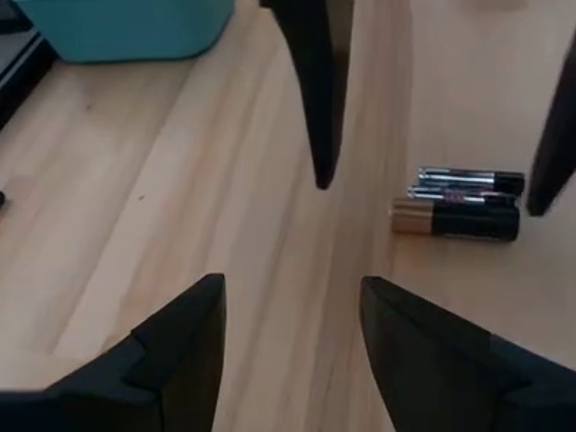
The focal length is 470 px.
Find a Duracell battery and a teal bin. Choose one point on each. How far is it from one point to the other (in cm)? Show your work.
Duracell battery: pixel (423, 217), depth ≈ 19.5 cm
Teal bin: pixel (117, 9), depth ≈ 30.3 cm
Offset across the image ≈ 21.0 cm
Depth offset = 30.3 - 19.5 = 10.8 cm
Distance = √(offset across the image² + depth offset²) = √(21.0² + 10.8²) = 23.6 cm
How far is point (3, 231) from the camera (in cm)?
26.3
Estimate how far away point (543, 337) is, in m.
0.163
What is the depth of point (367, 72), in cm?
27.7
